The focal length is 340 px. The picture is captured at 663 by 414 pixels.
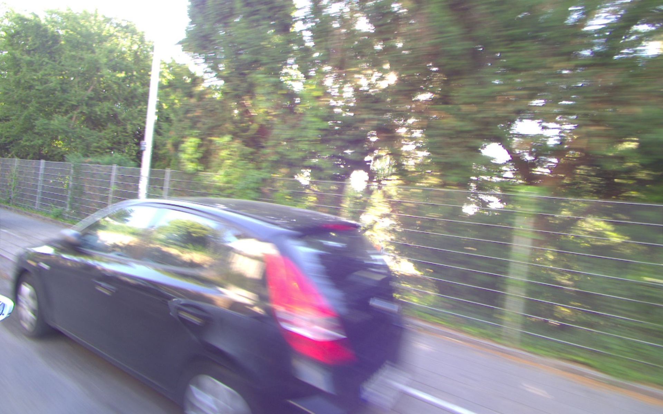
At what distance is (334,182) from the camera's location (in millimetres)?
5707

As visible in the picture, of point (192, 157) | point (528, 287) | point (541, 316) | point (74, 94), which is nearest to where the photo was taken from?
point (528, 287)

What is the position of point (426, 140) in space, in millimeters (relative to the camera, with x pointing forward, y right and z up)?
(4817, 1324, 1026)

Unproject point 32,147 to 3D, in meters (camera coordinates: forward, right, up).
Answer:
(15.29, -13.45, 2.97)

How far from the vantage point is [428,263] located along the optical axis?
5238 millimetres

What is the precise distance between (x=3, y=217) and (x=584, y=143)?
1515cm

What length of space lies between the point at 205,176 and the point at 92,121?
11142 millimetres

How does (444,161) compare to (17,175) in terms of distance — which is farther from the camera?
(17,175)

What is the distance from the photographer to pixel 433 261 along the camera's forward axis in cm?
534

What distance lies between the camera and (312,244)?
2.30 metres

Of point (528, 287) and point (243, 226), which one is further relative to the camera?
point (528, 287)

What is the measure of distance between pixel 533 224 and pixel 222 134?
6.49 meters

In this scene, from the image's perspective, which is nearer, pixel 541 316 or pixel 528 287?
pixel 528 287

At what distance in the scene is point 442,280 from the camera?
17.4 ft

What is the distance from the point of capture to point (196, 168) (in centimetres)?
760

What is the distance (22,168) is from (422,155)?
15.8 metres

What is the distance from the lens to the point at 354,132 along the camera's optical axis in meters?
5.44

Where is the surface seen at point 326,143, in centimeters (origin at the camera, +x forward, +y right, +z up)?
(588, -11, 122)

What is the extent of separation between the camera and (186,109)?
7.70 metres

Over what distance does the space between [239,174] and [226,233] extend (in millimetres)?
4862

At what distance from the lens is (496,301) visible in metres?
5.39

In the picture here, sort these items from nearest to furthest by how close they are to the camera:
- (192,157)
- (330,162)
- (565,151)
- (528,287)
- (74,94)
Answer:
(528,287)
(565,151)
(330,162)
(192,157)
(74,94)

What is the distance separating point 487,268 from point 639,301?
5.21ft
